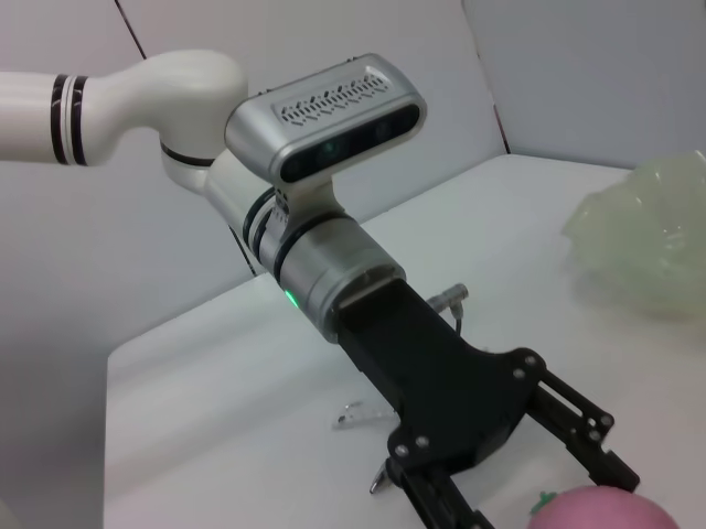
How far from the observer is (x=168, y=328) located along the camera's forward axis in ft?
2.73

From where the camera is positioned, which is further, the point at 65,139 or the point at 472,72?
the point at 472,72

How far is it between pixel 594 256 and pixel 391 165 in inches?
18.18

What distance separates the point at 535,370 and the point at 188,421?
0.38 metres

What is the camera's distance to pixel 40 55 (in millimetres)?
739

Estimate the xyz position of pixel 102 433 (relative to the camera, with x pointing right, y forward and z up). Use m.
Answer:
(-0.332, 0.867, -0.216)

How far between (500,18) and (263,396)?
0.55 m

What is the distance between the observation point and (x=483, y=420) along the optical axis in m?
0.28

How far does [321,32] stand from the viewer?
0.84m

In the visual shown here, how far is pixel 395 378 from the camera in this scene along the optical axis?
304 millimetres

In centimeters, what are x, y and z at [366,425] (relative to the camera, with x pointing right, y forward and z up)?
(0.5, 48.3, -11.6)

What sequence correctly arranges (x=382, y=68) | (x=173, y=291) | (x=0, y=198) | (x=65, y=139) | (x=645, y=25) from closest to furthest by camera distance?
(x=382, y=68), (x=65, y=139), (x=645, y=25), (x=0, y=198), (x=173, y=291)

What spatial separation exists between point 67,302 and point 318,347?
0.37 m

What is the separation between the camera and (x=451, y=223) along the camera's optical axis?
0.79 m

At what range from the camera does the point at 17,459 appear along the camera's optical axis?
83.8 cm

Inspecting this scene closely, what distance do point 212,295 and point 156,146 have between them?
0.670ft

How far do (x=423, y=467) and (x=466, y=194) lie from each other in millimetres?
632

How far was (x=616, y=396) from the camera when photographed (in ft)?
1.35

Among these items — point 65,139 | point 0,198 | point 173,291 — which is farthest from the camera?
point 173,291

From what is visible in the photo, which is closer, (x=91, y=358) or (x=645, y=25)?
(x=645, y=25)

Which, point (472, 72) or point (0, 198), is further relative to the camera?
point (472, 72)

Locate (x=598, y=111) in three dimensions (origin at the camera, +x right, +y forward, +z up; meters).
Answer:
(0.258, 0.731, 0.167)

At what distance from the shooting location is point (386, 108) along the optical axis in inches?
11.98
